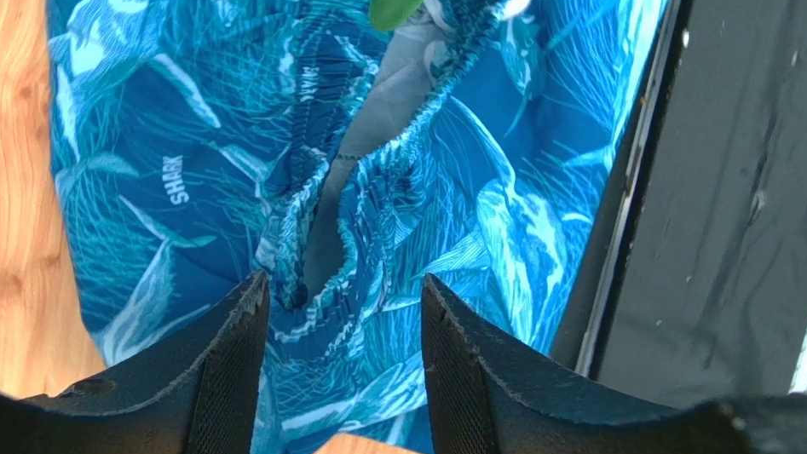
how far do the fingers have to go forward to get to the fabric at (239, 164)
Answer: 90 millimeters
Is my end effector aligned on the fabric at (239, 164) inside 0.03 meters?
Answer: No
